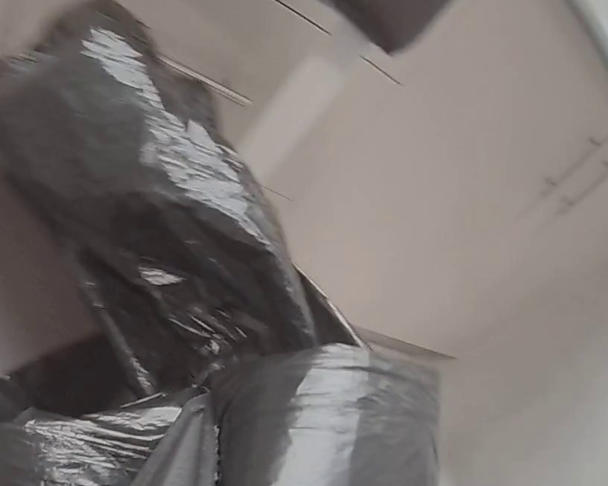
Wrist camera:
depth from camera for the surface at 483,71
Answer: approximately 452 millimetres
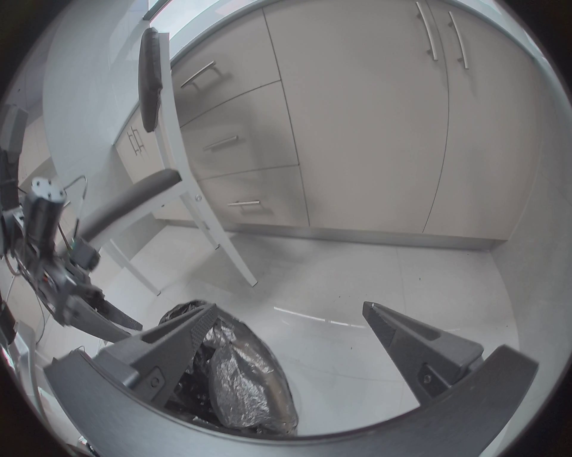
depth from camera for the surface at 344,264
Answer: approximately 515 millimetres
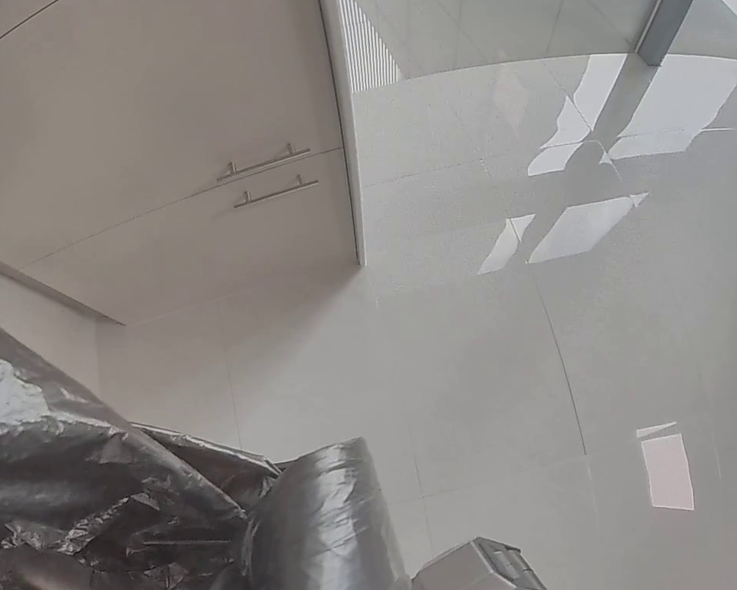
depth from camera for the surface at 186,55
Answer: approximately 405 millimetres
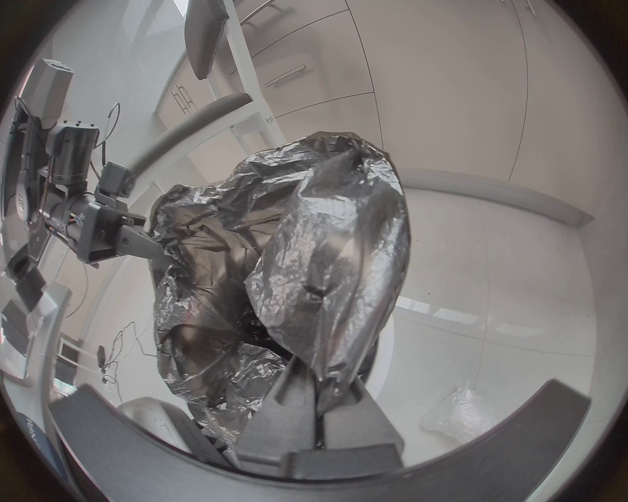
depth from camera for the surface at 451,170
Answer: approximately 365 millimetres
